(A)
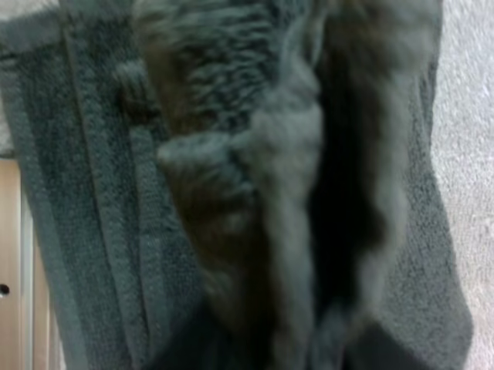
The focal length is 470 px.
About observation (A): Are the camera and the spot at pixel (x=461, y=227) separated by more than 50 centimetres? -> no
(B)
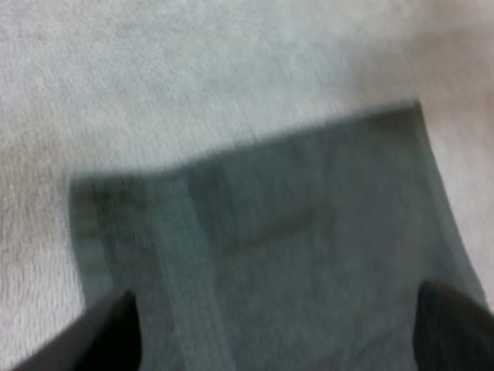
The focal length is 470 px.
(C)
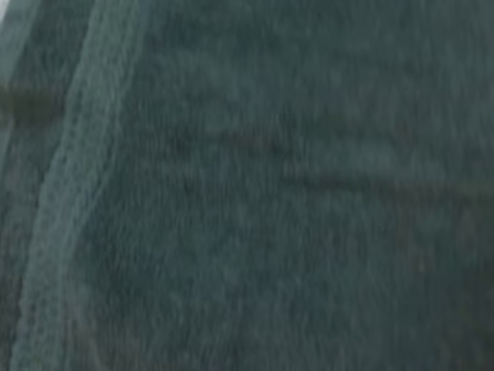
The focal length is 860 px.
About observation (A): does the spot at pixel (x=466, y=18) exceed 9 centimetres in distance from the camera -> yes
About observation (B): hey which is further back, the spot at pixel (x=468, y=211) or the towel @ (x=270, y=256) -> the spot at pixel (x=468, y=211)
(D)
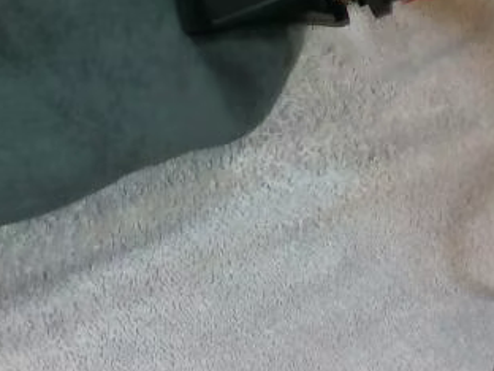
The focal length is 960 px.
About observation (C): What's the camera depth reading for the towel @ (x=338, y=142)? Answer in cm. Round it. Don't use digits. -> thirty-four centimetres
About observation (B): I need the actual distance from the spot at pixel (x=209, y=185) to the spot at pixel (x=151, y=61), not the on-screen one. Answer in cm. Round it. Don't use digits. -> eight centimetres
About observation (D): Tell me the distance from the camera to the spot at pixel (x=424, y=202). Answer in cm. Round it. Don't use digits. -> fifty-three centimetres
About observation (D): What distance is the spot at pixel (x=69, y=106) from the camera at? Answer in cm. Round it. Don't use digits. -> forty-one centimetres
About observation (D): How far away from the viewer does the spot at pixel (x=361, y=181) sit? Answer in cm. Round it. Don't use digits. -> fifty centimetres
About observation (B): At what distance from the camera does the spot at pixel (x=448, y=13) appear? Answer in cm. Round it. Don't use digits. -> forty centimetres
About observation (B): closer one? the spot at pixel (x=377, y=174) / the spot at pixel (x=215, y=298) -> the spot at pixel (x=215, y=298)
